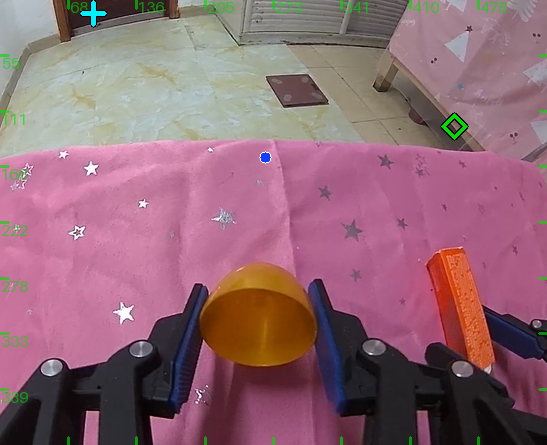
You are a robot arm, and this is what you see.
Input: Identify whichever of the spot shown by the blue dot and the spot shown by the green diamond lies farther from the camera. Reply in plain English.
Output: For the spot shown by the blue dot versus the spot shown by the green diamond, the deeper object is the spot shown by the green diamond.
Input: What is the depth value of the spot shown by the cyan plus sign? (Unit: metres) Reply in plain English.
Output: In camera coordinates, the spot shown by the cyan plus sign has a depth of 1.495 m.
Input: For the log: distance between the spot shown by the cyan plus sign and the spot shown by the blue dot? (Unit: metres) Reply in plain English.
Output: The distance separating the spot shown by the cyan plus sign and the spot shown by the blue dot is roughly 2.302 m.
